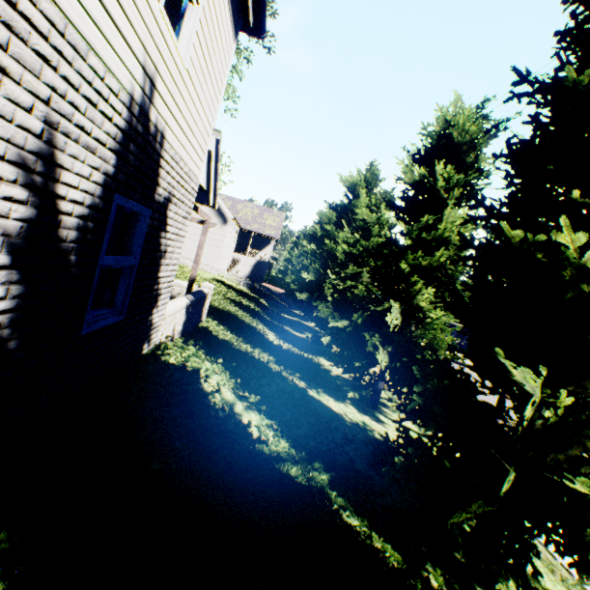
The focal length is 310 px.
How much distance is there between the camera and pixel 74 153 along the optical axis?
2520mm

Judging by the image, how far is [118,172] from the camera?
10.6 feet

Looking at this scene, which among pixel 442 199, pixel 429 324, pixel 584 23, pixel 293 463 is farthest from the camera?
pixel 442 199

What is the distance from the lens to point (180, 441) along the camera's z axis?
3.77 m

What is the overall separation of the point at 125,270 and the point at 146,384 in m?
1.72

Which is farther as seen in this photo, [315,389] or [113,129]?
[315,389]

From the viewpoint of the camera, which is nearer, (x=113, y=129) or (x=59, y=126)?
(x=59, y=126)

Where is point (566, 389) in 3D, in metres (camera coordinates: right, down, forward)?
(3.49, 1.23, 4.00)

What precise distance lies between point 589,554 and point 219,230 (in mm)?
31400

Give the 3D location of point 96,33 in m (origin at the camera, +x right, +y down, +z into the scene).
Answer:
(-1.54, -2.02, 2.39)

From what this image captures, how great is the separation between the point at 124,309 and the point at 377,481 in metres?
5.49

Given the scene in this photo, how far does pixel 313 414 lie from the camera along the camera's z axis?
299 inches

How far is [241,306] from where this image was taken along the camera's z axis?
2016 centimetres

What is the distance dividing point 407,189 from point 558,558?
386 inches

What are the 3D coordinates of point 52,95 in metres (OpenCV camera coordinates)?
(-1.69, -1.39, 2.15)

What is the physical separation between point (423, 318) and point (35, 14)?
30.3 ft

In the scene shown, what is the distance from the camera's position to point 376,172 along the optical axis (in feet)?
64.1

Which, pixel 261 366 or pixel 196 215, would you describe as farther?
pixel 196 215

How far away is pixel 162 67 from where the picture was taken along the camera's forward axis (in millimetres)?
3533

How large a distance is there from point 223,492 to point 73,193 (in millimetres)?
3390

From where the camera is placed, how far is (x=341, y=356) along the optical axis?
1060 cm

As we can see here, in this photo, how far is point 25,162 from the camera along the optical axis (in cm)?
208

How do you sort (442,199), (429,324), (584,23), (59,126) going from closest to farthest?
(59,126) < (584,23) < (429,324) < (442,199)
